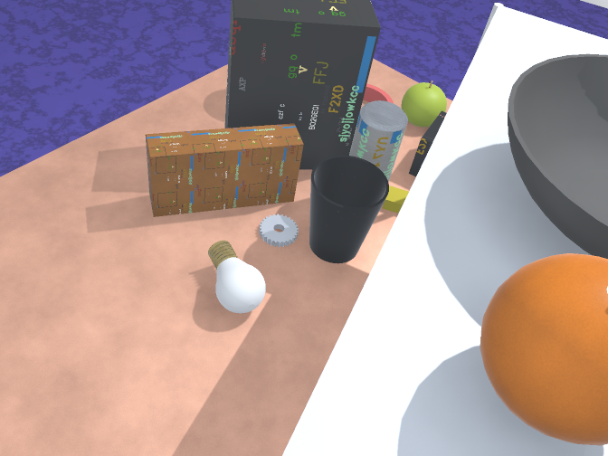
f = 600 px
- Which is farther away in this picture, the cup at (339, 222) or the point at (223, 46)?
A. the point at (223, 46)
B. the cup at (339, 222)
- A
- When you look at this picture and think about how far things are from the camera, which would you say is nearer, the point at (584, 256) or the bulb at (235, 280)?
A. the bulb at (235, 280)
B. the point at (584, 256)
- B
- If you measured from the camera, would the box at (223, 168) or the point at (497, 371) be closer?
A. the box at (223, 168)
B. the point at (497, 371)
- B
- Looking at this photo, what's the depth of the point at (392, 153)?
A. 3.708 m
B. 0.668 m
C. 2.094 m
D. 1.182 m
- B
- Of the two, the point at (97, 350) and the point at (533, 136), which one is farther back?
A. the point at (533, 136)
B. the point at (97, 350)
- B
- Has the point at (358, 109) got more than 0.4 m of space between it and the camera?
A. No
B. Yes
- B
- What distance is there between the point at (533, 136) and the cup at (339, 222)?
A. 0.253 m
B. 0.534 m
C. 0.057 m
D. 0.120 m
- A
